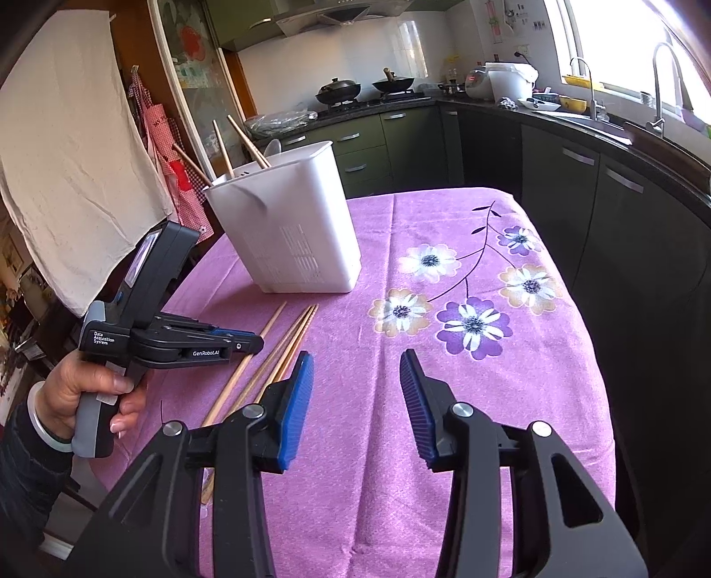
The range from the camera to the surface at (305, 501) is 6.1 inches.
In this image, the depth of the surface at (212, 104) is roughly 45.1 inches.
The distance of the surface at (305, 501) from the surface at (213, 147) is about 60.9 inches.
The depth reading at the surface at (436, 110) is 56.5 inches.
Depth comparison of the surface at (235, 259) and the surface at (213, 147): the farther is the surface at (213, 147).
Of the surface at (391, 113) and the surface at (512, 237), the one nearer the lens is the surface at (512, 237).
